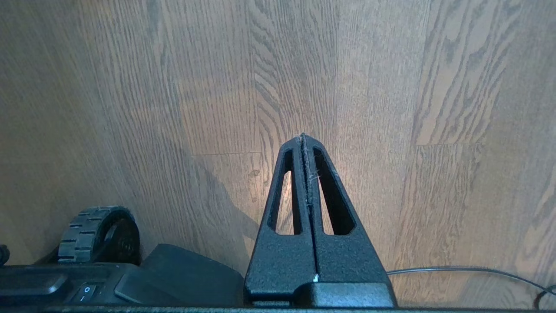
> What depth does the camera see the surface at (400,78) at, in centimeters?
41.9 cm
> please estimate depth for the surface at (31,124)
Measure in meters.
0.470 m
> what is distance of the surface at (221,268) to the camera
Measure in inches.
21.0 in
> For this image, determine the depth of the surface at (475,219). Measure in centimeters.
51.9 cm
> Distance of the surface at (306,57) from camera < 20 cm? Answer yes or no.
No
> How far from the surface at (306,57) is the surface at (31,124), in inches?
18.5 in
